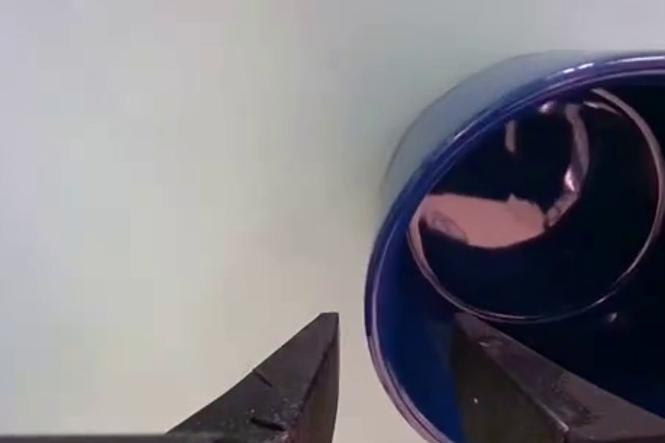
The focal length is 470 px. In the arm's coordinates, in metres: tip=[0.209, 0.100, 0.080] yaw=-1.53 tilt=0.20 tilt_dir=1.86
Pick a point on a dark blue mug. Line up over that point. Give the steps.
Dark blue mug: pixel (654, 281)
Going straight down, the gripper lands at: (407, 342)
Gap right in the picture ≈ 0.079 m
Gap up in the picture ≈ -0.010 m (measured in the arm's xy plane; from this camera angle, the point appears above the landing spot)
Picture right, in the arm's axes = (cos(yaw), sin(yaw)) = (cos(-1.53), sin(-1.53)) = (0.041, -0.999)
Picture up, in the arm's axes = (-sin(yaw), cos(yaw)) = (0.999, 0.041)
Move = gap right · picture right + gap up · picture up = 0.079 · (0.041, -0.999) + (-0.010) · (0.999, 0.041) = (-0.007, -0.079) m
Goal = tip + move = (0.209, 0.100) + (-0.007, -0.079) = (0.202, 0.021) m
Length of the move = √((-0.007)² + (-0.079)²) = 0.079 m
Lined up before the move (within 0.02 m)? 0.079 ≥ 0.02, so no
